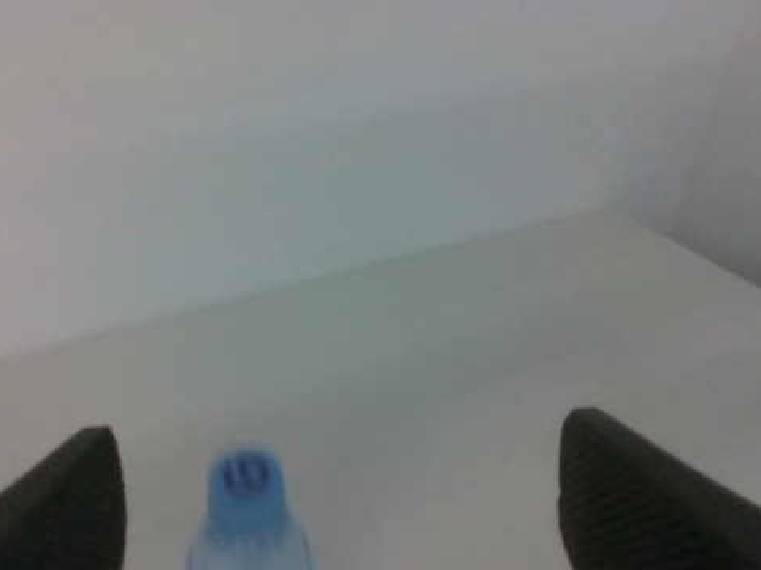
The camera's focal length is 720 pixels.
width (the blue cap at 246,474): 3.1 cm
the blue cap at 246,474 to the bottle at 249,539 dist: 2.6 cm
